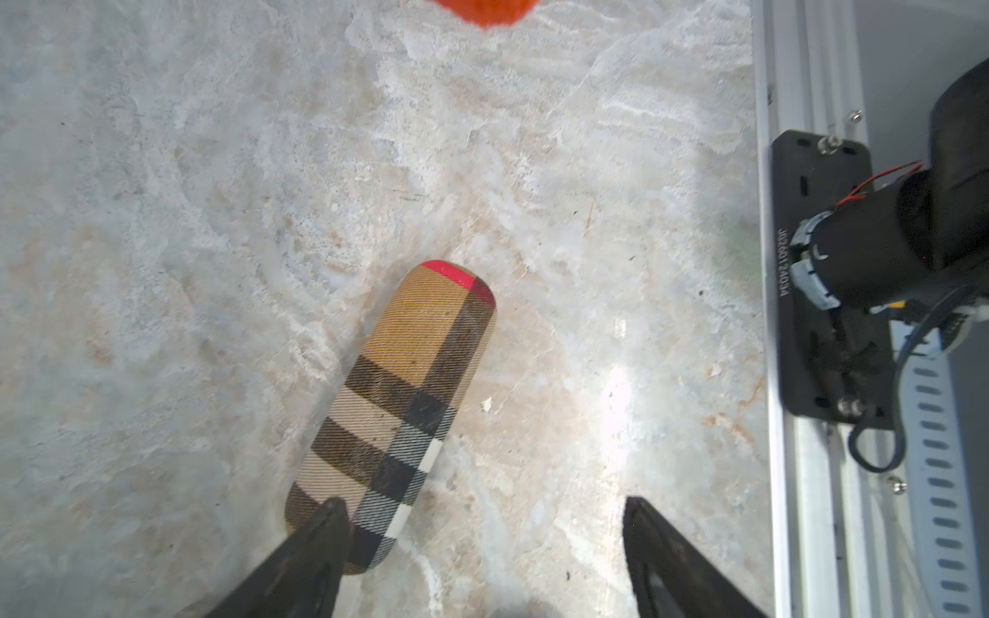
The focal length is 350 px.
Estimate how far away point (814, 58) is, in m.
0.293
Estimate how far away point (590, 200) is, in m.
0.251
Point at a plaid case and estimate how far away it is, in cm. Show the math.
Location: (408, 384)
Endpoints: (340, 390), (444, 441)
Span in pixels = sqrt((444 - 340)**2 + (441 - 390)**2) = 116 px
Actual span ~ 6.0 cm
Depth = focal length * actual span / span in pixels = 350 * 6.0 / 116 = 18.1 cm
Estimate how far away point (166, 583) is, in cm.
18.5
